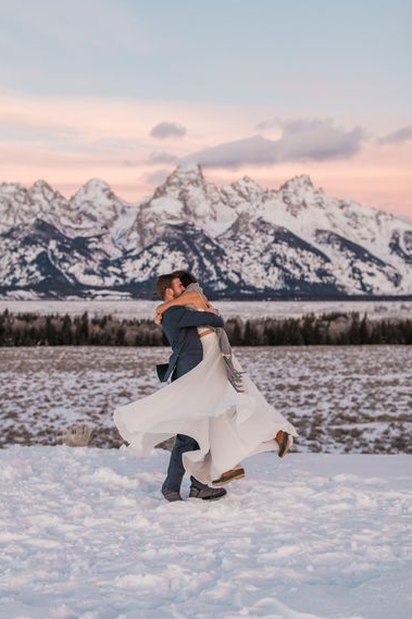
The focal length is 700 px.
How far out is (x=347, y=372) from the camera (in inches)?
973

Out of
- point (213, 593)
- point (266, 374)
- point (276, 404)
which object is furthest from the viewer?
point (266, 374)

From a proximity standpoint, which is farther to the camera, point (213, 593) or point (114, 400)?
point (114, 400)

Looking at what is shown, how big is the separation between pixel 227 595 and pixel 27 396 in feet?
50.0

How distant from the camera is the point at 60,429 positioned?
48.7ft

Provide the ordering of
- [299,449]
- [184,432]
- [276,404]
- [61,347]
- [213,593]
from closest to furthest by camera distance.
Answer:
[213,593], [184,432], [299,449], [276,404], [61,347]

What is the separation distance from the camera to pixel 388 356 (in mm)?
31045

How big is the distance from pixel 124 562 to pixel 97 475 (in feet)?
9.86

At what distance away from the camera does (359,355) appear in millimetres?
32132

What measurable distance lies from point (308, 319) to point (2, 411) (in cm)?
2804

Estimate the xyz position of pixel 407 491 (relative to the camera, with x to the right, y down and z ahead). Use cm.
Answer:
(203, 184, 711)

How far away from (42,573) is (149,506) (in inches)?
80.6

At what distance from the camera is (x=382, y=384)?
21.2 m

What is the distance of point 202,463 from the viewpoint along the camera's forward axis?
22.6 ft

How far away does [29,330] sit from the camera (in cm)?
4012

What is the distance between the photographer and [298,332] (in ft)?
136

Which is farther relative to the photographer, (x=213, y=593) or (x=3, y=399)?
(x=3, y=399)

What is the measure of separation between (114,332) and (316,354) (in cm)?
1380

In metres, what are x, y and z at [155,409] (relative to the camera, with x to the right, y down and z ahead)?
(-0.50, 1.00, 6.99)

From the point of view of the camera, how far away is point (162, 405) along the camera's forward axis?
6.98 m

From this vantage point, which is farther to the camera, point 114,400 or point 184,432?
point 114,400

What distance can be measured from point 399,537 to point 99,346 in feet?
113

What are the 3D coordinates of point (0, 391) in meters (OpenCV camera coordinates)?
(-5.77, 2.30, 19.68)
